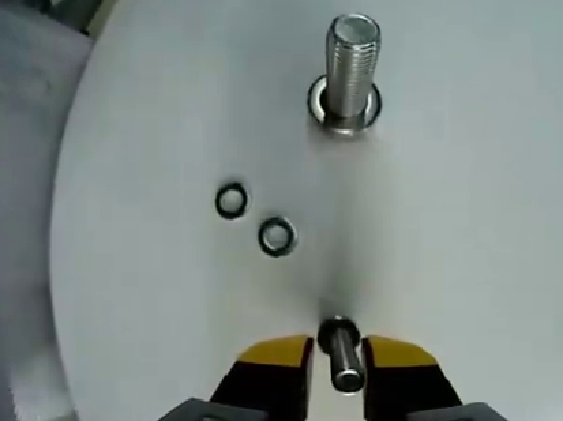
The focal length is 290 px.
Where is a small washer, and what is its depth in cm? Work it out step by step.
Position in the image: (278, 239)
Endpoints: (277, 217), (277, 256)
Size in the image = 256 - 217 = 39 px
True size: about 1.9 cm
Depth = focal length * true size / size in the image = 290 * 1.9 / 39 = 14.1 cm
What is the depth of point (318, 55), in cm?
15.7
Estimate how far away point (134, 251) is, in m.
0.14
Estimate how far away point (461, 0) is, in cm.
17.0
